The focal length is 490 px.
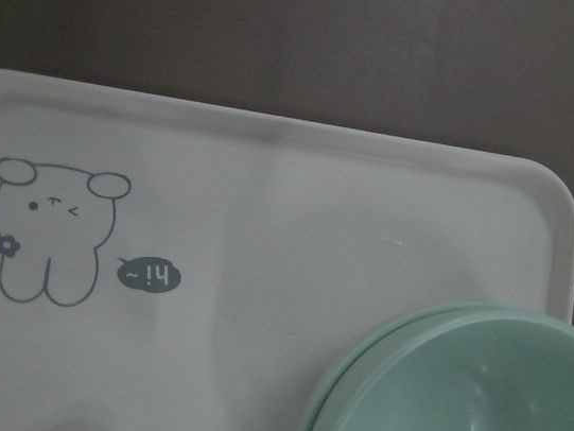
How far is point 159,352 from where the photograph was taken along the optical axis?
8.81 inches

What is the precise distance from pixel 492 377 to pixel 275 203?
0.124 m

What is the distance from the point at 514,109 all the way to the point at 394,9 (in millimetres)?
80

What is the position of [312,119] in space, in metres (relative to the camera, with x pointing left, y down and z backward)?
(-0.012, -0.047, -0.241)

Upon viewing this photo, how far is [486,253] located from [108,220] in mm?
183

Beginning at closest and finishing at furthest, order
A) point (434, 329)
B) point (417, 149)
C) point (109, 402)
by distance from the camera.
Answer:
1. point (434, 329)
2. point (109, 402)
3. point (417, 149)

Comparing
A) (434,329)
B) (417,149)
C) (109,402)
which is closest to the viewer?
(434,329)

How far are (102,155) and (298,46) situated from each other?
0.107 meters

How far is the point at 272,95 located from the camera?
0.783ft

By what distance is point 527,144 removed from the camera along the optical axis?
0.256 m

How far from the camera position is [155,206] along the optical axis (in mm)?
227

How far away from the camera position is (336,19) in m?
0.245

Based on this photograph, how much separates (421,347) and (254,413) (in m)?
0.083

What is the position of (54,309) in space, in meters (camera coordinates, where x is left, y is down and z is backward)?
(0.104, 0.042, -0.219)

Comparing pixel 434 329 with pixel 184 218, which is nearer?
pixel 434 329

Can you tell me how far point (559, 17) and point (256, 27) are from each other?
0.527 feet

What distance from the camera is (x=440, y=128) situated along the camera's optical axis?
0.250 meters

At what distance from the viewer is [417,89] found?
0.818 ft

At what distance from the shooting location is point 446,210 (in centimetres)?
24.6

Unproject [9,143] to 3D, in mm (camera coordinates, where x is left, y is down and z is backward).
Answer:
(125, -32, -220)

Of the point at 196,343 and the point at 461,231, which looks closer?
the point at 196,343

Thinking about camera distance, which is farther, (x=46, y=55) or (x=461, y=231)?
(x=461, y=231)

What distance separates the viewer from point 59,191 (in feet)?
0.727
